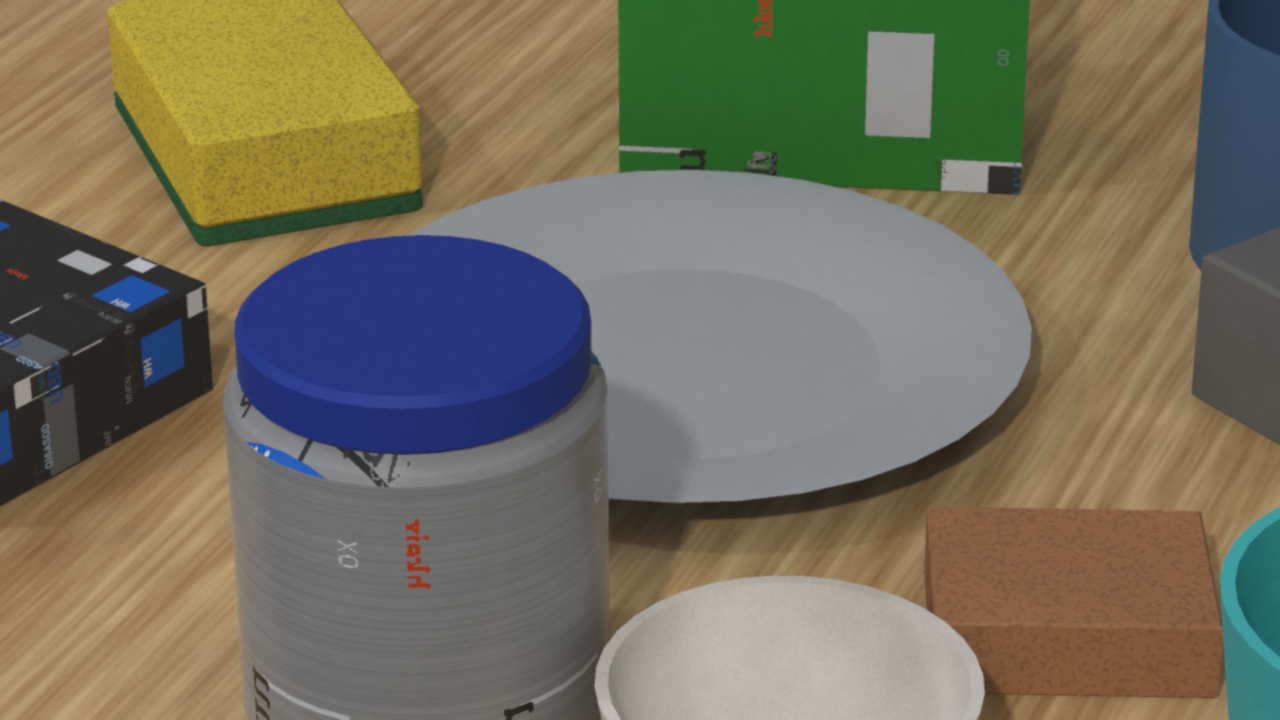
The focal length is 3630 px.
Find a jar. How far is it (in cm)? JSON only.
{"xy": [418, 486], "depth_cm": 80.0}
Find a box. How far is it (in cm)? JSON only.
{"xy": [1078, 599], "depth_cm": 88.5}
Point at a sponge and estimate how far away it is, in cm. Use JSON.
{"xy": [264, 114], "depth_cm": 109.3}
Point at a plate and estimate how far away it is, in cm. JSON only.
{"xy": [767, 326], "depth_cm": 104.3}
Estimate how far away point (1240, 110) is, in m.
1.04
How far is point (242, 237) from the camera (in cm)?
109.8
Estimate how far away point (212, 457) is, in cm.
98.7
